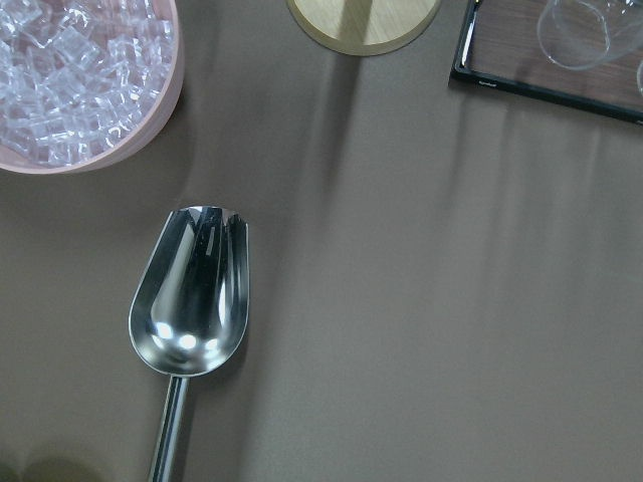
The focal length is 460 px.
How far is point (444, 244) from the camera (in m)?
0.425
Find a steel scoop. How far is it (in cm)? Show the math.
Position in the image: (192, 295)
Opposite edges: (132, 343), (240, 343)
Size in the image = 240 - 132 = 108 px
Actual size ~ 8.8 cm
Depth = focal length * actual size / size in the image = 460 * 8.8 / 108 = 37.5 cm
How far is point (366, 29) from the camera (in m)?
0.425
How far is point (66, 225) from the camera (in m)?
0.432
